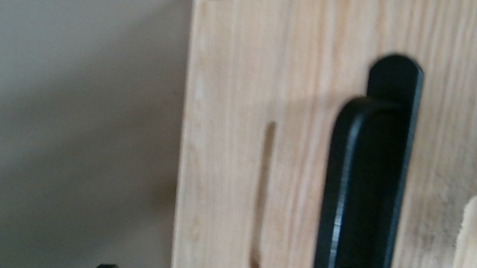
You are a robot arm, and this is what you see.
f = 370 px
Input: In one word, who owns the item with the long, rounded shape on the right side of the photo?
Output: Unknown; the photo cannot show this.
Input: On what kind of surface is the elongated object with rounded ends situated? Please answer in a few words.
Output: A light wooden surface.
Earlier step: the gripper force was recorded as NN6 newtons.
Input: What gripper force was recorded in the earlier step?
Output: The recorded gripper force was NN6 newtons.
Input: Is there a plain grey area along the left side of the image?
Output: Yes, a plain grey area runs along the left side.
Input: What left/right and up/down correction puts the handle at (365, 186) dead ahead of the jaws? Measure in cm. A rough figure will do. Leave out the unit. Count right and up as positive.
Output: (6, 3)
